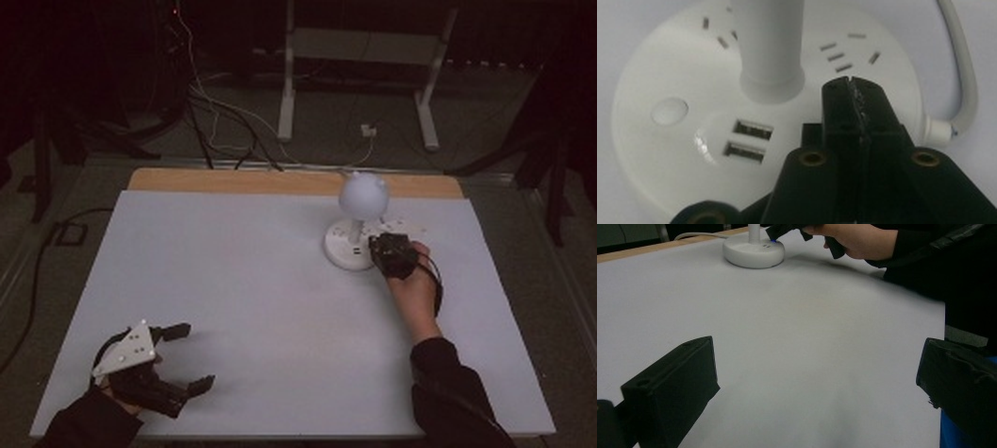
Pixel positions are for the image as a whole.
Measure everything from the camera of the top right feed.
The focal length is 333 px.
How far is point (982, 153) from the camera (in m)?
0.149
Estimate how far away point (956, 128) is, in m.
0.134
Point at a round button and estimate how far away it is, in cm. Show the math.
Location: (670, 112)
Edge pixels: (658, 123), (682, 99)
Apparent size = √((682 − 658)² + (123 − 99)²) = 34 px
Real size ≈ 1.1 cm
Distance = focal length × real size / apparent size = 333 × 1.1 / 34 = 10.8 cm
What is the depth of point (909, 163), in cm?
7.1
